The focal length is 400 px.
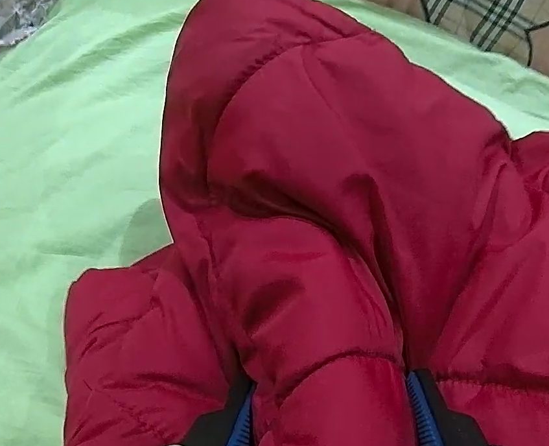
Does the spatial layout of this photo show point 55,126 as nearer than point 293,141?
No

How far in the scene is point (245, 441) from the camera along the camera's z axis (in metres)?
0.084

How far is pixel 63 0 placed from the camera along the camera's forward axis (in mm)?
387

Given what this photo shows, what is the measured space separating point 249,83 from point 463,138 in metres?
0.070

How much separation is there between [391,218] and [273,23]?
0.079 meters

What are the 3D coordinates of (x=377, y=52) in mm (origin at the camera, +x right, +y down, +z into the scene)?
(33, -60, 127)

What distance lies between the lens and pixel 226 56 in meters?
0.125

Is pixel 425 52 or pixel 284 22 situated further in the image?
pixel 425 52

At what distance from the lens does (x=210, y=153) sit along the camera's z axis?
124 millimetres

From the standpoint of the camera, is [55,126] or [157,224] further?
[55,126]

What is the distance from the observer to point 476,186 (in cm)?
11.5

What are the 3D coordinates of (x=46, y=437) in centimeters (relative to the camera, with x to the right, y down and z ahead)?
(-10.6, 8.9, 13.9)

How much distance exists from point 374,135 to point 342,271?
4.2 centimetres

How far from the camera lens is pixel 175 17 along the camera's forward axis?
36.3cm

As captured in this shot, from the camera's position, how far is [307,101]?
0.115 metres

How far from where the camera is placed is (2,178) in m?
0.242

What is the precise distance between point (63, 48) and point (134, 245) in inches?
10.49
